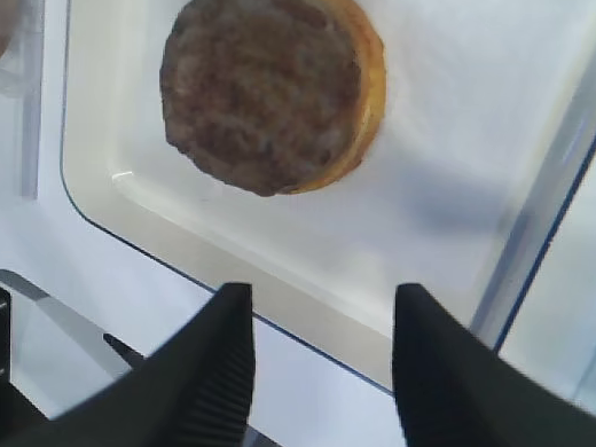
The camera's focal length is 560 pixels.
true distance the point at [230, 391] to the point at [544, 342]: 0.183 m
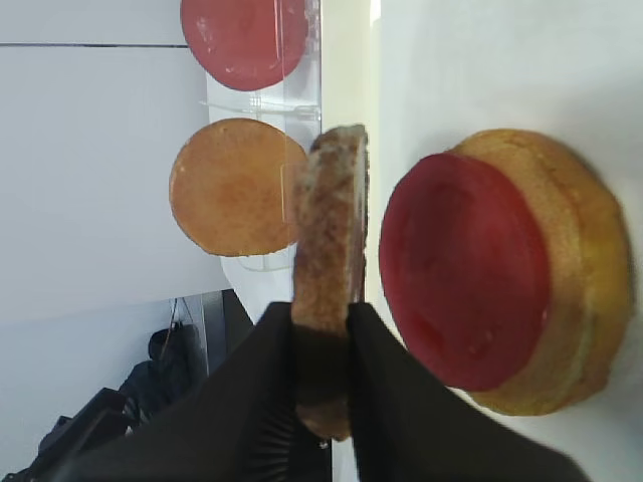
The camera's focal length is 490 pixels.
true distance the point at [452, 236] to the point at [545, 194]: 0.037 m
